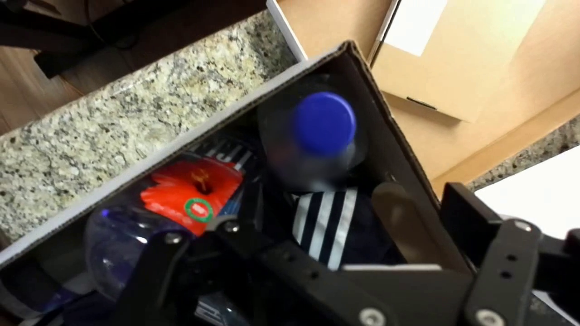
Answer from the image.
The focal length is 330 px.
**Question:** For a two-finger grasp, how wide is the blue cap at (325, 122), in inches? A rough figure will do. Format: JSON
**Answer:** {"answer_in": 1}

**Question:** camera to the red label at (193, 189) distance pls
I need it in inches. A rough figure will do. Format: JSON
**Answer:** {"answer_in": 7}

